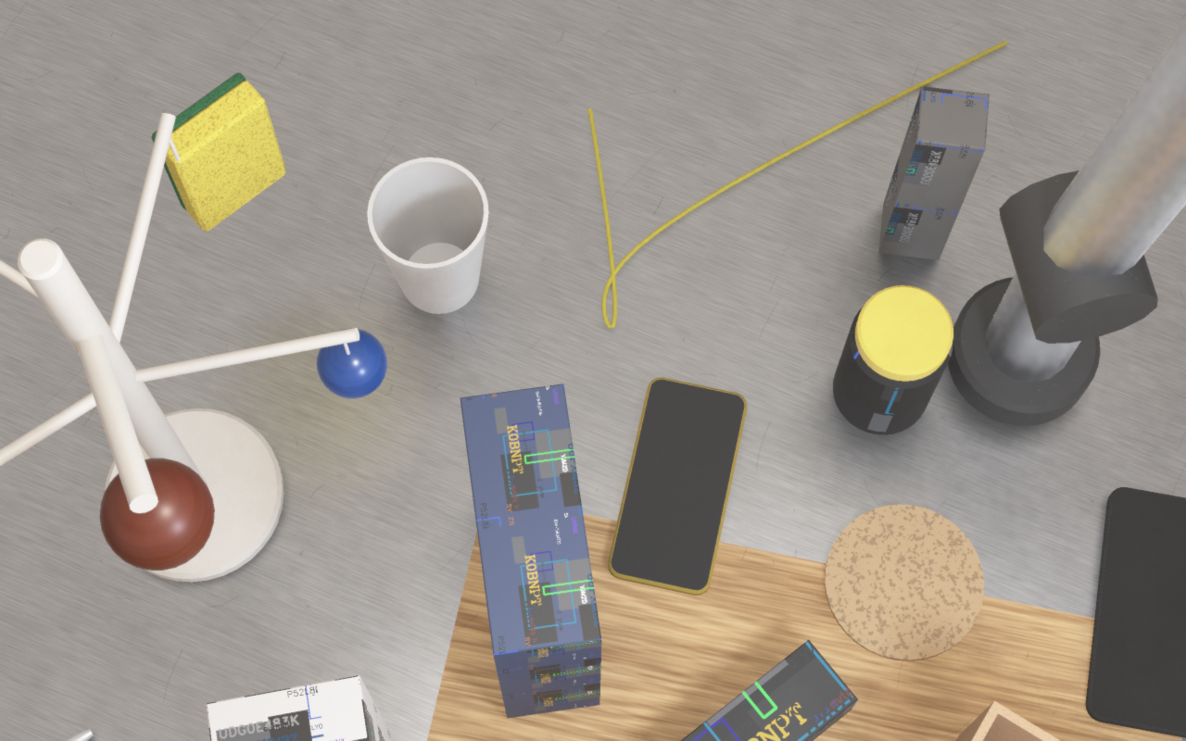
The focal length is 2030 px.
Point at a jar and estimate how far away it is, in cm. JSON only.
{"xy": [892, 359], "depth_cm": 126.0}
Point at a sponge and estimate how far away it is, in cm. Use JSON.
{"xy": [223, 152], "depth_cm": 118.5}
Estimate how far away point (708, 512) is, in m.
1.342
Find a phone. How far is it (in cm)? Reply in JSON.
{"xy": [677, 486], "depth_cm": 134.8}
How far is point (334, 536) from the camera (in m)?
1.346
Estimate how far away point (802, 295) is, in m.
1.404
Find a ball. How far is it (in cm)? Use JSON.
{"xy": [353, 367], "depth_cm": 112.8}
